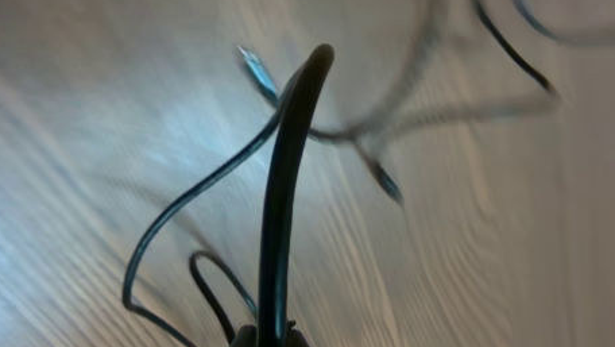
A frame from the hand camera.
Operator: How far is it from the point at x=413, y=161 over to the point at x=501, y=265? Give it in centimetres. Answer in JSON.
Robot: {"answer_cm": 17.4}
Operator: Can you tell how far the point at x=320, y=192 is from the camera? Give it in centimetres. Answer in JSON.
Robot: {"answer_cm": 33.3}
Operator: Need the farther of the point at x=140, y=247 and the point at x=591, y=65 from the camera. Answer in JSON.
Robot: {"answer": "point at x=591, y=65"}
